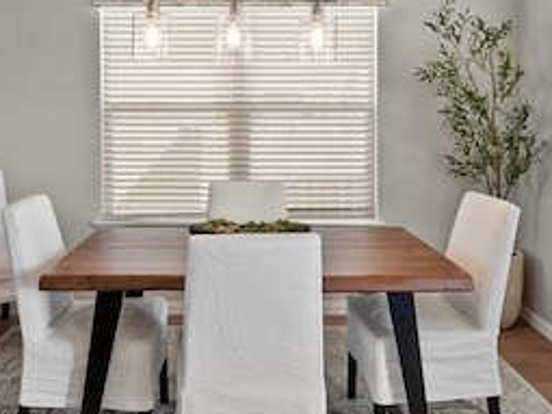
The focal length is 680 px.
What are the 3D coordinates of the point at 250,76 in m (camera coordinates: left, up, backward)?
(0.17, 0.83, -4.27)

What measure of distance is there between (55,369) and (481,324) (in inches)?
60.7

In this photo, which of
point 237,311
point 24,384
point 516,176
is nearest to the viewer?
point 237,311

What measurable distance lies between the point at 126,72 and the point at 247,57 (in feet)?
2.54

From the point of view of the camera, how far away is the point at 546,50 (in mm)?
3999

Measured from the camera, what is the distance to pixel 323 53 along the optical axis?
14.1 ft

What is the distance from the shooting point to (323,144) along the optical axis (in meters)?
4.35

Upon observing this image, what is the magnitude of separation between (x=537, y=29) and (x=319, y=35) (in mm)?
1769

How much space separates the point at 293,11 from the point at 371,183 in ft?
3.90

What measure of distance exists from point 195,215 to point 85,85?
1085 millimetres

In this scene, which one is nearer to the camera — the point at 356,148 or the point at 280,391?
the point at 280,391

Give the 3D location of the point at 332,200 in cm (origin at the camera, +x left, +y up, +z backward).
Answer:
(-34, 5, -439)

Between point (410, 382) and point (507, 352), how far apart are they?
5.34 ft

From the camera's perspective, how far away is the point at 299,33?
426cm

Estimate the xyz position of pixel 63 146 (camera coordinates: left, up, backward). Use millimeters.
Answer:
(1361, 391, -4224)

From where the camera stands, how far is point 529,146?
401 centimetres

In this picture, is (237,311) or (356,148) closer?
(237,311)

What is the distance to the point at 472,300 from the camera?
2.78 meters

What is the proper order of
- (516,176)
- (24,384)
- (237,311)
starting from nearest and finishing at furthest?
(237,311) → (24,384) → (516,176)

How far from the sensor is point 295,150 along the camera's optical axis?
434cm

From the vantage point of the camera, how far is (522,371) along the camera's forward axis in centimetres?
356

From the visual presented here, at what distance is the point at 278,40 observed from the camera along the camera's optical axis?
167 inches

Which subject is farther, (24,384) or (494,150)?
(494,150)
